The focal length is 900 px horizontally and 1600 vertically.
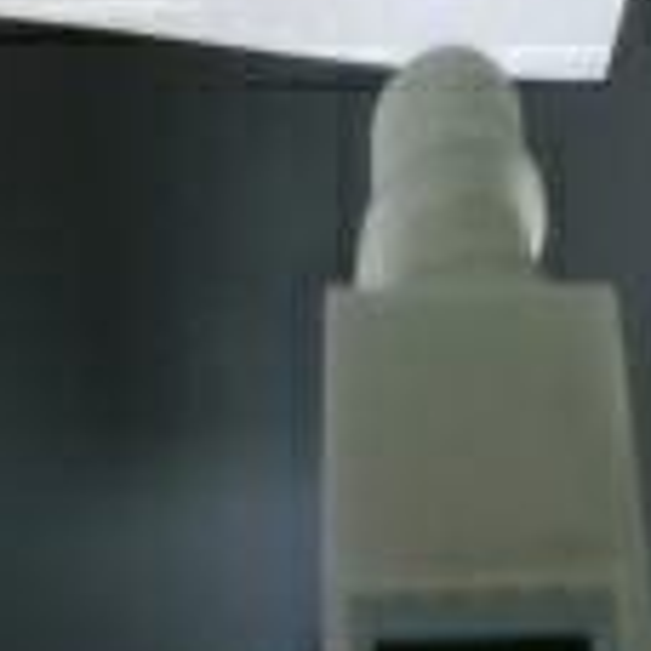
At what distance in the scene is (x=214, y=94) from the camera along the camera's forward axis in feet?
0.89

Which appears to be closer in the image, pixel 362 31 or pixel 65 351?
pixel 362 31

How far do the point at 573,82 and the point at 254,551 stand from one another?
0.589 feet

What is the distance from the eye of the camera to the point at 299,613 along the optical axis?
0.40 metres

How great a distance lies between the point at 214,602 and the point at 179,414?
77 mm

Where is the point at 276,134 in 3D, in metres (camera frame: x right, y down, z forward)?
(-0.014, -0.032, 0.275)

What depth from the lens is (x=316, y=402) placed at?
13.14 inches

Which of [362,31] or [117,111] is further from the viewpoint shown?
[117,111]

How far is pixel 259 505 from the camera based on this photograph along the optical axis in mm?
363

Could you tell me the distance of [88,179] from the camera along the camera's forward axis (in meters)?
0.28

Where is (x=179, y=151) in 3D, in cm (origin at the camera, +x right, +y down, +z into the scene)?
(-4.3, -2.9, 28.0)

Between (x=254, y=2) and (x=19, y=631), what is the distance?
24.7cm

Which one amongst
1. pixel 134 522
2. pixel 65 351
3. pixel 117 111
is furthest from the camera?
pixel 134 522

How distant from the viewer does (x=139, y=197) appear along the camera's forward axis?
0.946 feet

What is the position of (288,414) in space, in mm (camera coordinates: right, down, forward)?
(-14, 18, 337)

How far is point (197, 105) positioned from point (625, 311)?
0.15 meters

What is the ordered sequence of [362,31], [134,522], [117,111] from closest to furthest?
[362,31], [117,111], [134,522]

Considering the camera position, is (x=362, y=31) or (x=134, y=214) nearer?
(x=362, y=31)

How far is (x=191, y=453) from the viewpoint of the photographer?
0.35 meters

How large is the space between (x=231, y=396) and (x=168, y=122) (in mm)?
76

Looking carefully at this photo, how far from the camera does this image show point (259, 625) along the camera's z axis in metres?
0.40

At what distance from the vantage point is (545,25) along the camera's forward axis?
21.9cm

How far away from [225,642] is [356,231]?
163 mm
